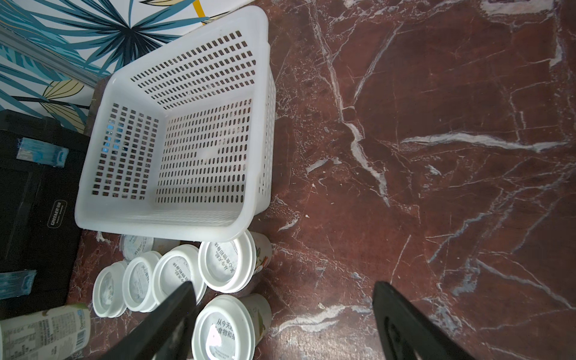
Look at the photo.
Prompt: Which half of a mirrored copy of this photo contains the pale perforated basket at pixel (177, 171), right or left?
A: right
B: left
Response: A

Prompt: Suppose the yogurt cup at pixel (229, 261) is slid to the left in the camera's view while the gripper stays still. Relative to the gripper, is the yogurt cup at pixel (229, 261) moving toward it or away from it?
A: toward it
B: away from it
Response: B

